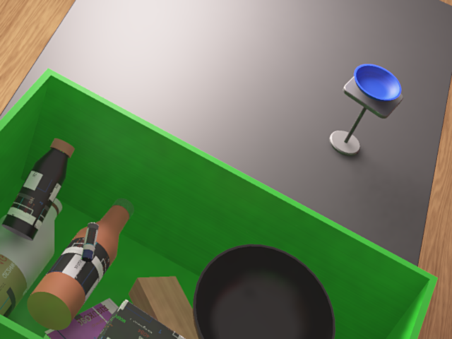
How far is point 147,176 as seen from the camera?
158.2 centimetres

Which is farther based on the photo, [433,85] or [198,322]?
[433,85]

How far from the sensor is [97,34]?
1964mm

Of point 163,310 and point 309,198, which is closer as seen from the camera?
point 163,310

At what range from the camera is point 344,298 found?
158.3cm

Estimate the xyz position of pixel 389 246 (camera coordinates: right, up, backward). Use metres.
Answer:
(0.268, -0.125, -1.843)

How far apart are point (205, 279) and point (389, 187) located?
65.0cm

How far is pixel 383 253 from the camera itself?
1.507 meters

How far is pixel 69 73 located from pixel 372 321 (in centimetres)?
66.4

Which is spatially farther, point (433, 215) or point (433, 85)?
point (433, 215)

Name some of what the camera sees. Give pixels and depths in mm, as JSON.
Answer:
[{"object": "bowl", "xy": [377, 82], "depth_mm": 1901}]

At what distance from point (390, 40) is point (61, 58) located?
2.292 ft

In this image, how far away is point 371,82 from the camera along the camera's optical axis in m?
1.896

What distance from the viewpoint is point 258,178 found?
1.852 meters

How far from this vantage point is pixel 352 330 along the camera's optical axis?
1.616m

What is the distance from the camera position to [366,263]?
152.7cm

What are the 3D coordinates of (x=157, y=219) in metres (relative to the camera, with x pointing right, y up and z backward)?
(-0.098, -0.073, -1.626)

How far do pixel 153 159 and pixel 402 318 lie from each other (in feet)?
1.338
